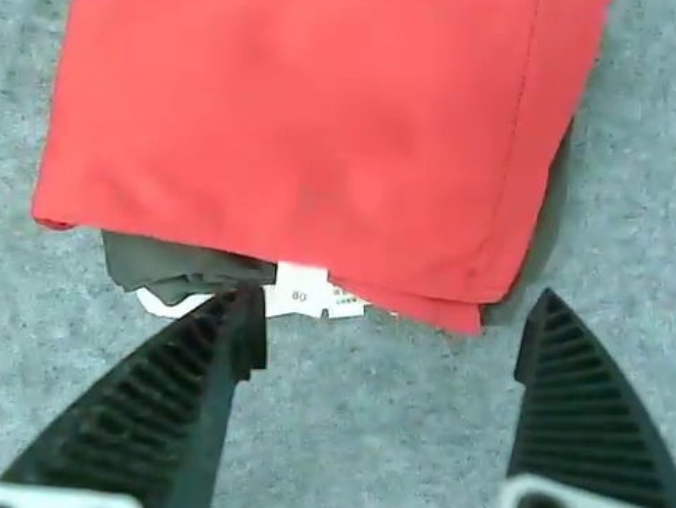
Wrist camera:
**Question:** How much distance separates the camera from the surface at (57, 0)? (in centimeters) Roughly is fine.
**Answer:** Seen from the camera, the surface at (57, 0) lies at a depth of 23 centimeters.

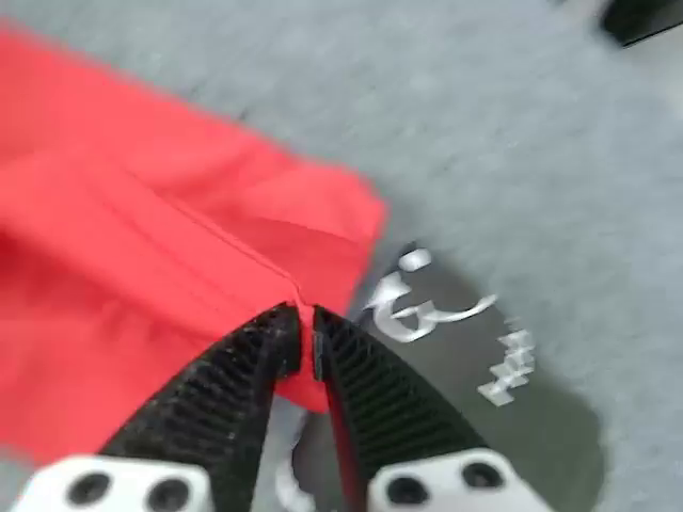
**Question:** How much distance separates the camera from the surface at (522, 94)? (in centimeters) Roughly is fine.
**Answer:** Seen from the camera, the surface at (522, 94) lies at a depth of 31 centimeters.

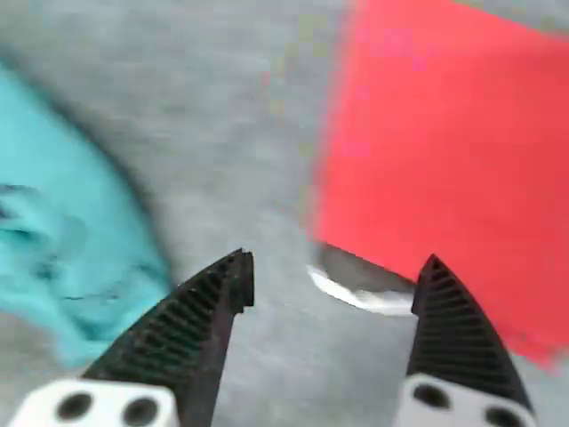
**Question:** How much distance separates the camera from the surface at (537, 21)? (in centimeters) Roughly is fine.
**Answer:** Seen from the camera, the surface at (537, 21) lies at a depth of 24 centimeters.

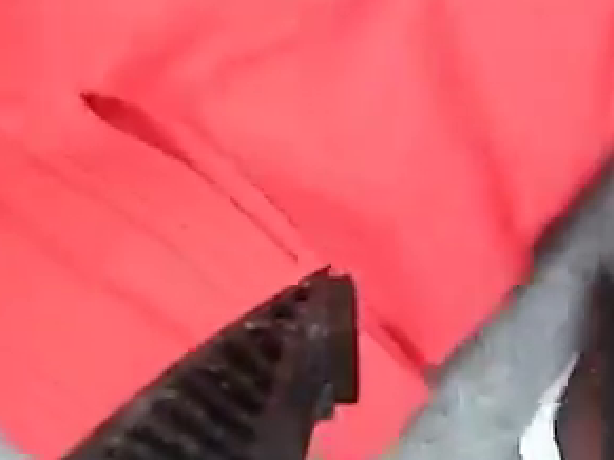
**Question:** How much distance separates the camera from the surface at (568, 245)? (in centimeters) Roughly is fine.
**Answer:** Seen from the camera, the surface at (568, 245) lies at a depth of 23 centimeters.

